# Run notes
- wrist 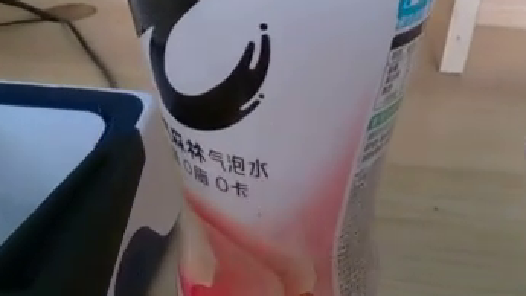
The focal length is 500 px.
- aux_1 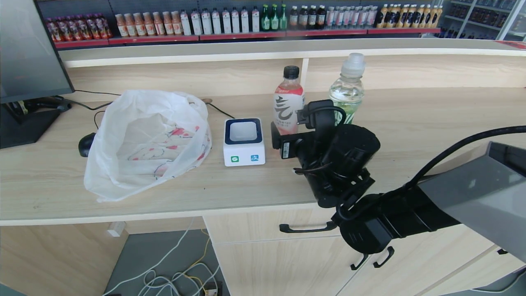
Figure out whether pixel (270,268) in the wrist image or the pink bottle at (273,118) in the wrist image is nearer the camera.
The pink bottle at (273,118) in the wrist image.

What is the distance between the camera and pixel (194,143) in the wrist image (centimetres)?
11 cm.

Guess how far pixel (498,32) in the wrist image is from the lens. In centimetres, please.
41 cm.

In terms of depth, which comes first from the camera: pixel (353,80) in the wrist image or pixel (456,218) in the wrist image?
Pixel (353,80) in the wrist image.

